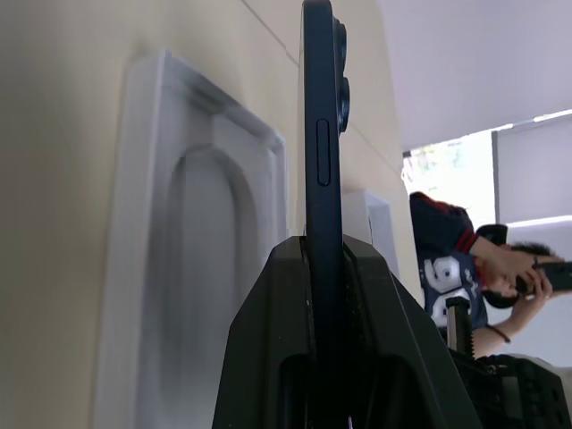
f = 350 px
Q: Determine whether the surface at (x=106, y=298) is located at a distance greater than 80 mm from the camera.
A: Yes.
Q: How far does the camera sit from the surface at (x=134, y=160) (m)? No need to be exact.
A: 0.13 m.
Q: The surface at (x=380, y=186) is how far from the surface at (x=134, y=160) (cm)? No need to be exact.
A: 45 cm.
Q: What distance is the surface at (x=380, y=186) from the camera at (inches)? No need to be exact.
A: 21 in.
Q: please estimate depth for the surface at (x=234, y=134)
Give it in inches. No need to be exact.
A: 8 in.
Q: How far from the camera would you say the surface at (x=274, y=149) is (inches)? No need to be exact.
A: 9 in.
